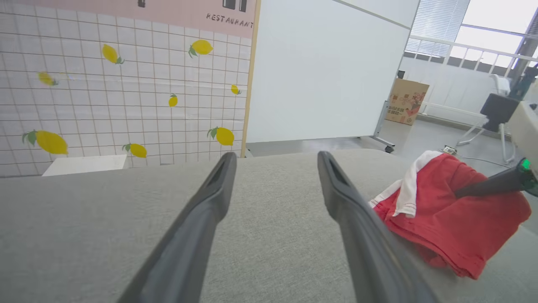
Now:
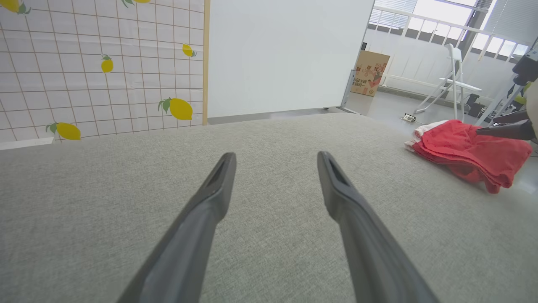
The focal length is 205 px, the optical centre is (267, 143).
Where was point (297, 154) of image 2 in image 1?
[315, 188]
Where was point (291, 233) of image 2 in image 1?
[301, 246]
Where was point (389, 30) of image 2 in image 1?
[429, 58]
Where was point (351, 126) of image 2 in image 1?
[368, 164]
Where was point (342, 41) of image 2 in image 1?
[375, 75]
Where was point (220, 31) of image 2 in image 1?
[262, 71]
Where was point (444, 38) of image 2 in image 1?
[491, 67]
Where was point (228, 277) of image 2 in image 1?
[259, 266]
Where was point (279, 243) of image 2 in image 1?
[292, 251]
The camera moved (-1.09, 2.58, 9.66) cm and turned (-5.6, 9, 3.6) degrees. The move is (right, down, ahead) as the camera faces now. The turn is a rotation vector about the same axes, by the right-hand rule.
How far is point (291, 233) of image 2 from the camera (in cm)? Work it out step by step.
Match in image 1: (301, 246)
Lens distortion: small
Corrected for the turn = (301, 246) rotated by (5.6, -9, -3.6) degrees = (273, 219)
Parallax in x = 273 - 291 = -18 px
Pixels from centre = 273 - 267 = 6 px
Depth = (focal length * move right - pixels from centre * move ahead) / parallax = (205 * (-1.09) - 6 * 9.66) / (-18) = (-223.45 - 57.96) / (-18) = -281.41 / (-18) = 15.6 cm
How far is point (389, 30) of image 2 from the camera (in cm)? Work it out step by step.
Match in image 1: (429, 58)
Lens distortion: too large to triangulate
Estimated depth ≈ 298.4 cm
